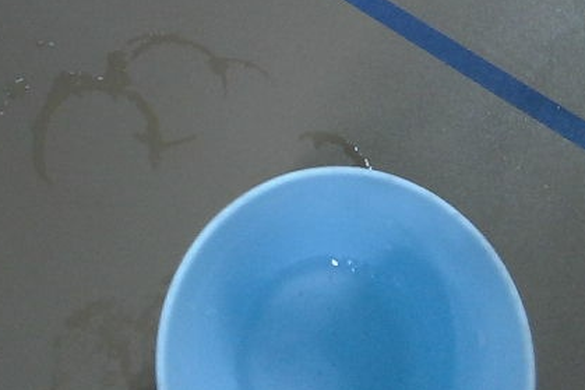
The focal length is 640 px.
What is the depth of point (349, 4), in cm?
25.6
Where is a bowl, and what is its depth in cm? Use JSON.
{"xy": [344, 316], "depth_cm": 20.5}
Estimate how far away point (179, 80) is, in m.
0.248
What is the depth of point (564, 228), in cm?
22.0
